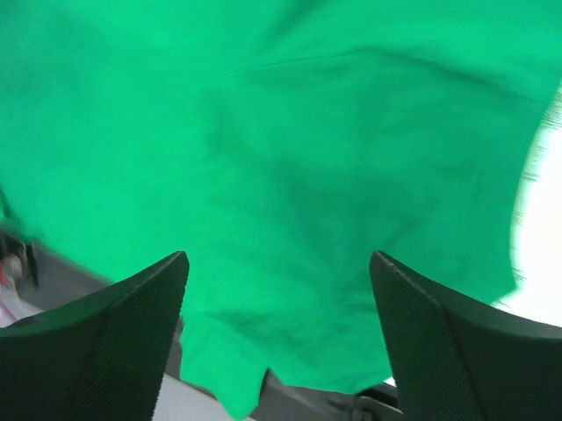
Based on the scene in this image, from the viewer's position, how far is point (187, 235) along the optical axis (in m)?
0.295

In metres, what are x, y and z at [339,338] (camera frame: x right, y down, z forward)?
(0.043, 0.092, 0.255)

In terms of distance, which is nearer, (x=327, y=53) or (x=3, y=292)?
(x=327, y=53)

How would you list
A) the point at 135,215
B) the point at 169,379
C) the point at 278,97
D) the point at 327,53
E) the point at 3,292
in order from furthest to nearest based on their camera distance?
1. the point at 3,292
2. the point at 169,379
3. the point at 135,215
4. the point at 278,97
5. the point at 327,53

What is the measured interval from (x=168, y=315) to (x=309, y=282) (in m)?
0.147

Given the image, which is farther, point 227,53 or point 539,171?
point 227,53

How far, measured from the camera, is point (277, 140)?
22.8 centimetres

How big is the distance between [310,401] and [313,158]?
0.740 ft

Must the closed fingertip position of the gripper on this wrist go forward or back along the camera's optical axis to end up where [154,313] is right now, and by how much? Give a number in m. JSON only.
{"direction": "back", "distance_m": 0.038}

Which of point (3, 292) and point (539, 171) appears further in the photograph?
point (3, 292)

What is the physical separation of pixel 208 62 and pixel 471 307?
0.213 m

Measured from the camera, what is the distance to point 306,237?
0.804 feet

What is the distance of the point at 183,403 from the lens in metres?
0.395

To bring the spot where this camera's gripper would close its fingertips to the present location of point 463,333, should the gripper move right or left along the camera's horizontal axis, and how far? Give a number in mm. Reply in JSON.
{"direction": "right", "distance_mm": 40}

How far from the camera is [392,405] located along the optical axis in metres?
0.273

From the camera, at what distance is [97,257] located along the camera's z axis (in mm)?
361

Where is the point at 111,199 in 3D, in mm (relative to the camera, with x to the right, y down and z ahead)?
(-158, -14, 319)

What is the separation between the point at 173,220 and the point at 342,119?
0.169 m

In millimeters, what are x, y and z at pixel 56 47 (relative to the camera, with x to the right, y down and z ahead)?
(-183, -136, 278)

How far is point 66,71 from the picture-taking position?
0.284 meters

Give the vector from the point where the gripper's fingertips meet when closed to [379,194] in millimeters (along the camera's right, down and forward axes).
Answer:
(62, -32, 63)

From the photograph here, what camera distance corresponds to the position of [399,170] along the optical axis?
203mm

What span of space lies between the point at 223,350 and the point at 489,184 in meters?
0.252

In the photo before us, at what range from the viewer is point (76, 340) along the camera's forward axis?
0.070 m

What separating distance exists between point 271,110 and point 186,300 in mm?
196

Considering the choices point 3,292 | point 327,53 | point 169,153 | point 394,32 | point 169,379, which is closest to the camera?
point 394,32

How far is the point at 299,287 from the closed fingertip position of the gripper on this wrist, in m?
0.118
